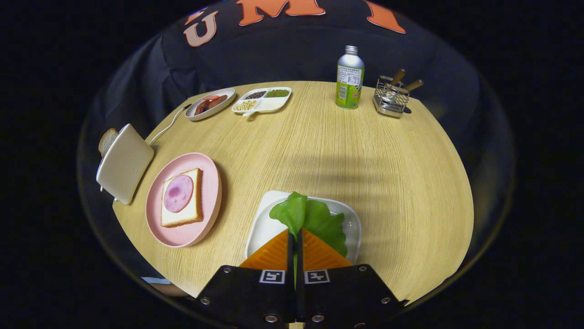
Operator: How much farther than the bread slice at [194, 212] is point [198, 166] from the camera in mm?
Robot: Roughly 66 mm.
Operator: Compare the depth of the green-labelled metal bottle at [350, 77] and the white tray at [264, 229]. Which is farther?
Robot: The green-labelled metal bottle.
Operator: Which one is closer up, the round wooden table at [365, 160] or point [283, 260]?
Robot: Point [283, 260].
